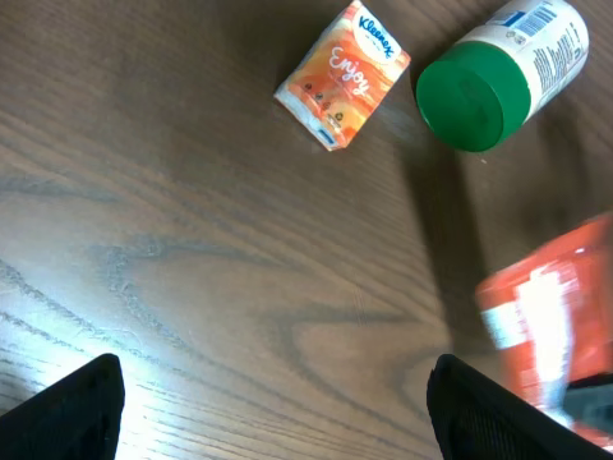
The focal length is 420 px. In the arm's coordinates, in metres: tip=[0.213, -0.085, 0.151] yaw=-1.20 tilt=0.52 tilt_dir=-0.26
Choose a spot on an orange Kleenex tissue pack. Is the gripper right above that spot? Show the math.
Orange Kleenex tissue pack: at (331, 93)
Going straight down, the gripper lands at: (186, 275)
Offset right in the image ≈ 0.078 m
Offset up in the image ≈ 0.106 m
Image right, in the arm's axes = (cos(yaw), sin(yaw)) = (cos(-1.20), sin(-1.20)) = (0.362, -0.932)
Image up, in the arm's axes = (-sin(yaw), cos(yaw)) = (0.932, 0.362)
Move = offset right × image right + offset up × image up = 0.078 × (0.362, -0.932) + 0.106 × (0.932, 0.362) = (0.127, -0.034) m
New position = tip + move = (0.213, -0.085) + (0.127, -0.034) = (0.340, -0.119) m
Length of the move = √(0.127² + (-0.034)²) = 0.131 m
Lined up (within 0.02 m)? 0.131 ≥ 0.02, so no
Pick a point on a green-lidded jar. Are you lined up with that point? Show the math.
Green-lidded jar: at (519, 58)
Going straight down, the gripper lands at: (186, 275)
Offset right in the image ≈ 0.177 m
Offset up in the image ≈ 0.127 m
Image right, in the arm's axes = (cos(yaw), sin(yaw)) = (cos(-1.20), sin(-1.20)) = (0.362, -0.932)
Image up, in the arm's axes = (-sin(yaw), cos(yaw)) = (0.932, 0.362)
Move = offset right × image right + offset up × image up = 0.177 × (0.362, -0.932) + 0.127 × (0.932, 0.362) = (0.182, -0.119) m
New position = tip + move = (0.213, -0.085) + (0.182, -0.119) = (0.395, -0.204) m
Length of the move = √(0.182² + (-0.119)²) = 0.217 m
Lined up (within 0.02 m)? 0.217 ≥ 0.02, so no
